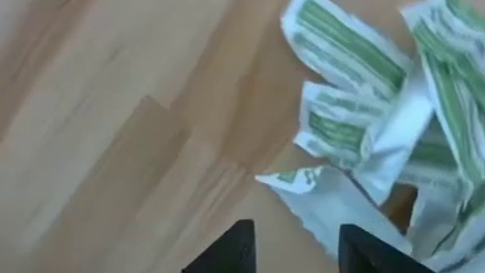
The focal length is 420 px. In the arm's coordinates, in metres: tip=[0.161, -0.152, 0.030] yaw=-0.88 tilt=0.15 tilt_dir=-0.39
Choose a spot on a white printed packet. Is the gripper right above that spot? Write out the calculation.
White printed packet: at (339, 46)
Spot straight below the gripper: (283, 202)
Offset right in the image ≈ 0.017 m
Offset up in the image ≈ 0.048 m
Image right, in the arm's axes = (cos(yaw), sin(yaw)) = (cos(-0.88), sin(-0.88)) = (0.637, -0.771)
Image up, in the arm's axes = (-sin(yaw), cos(yaw)) = (0.771, 0.637)
Move = offset right * image right + offset up * image up = 0.017 * (0.637, -0.771) + 0.048 * (0.771, 0.637) = (0.048, 0.017) m
Target = tip + move = (0.161, -0.152) + (0.048, 0.017) = (0.209, -0.135) m
Length of the move = sqrt(0.048^2 + 0.017^2) = 0.051 m
Lined up (within 0.02 m)? 0.051 >= 0.02, so no
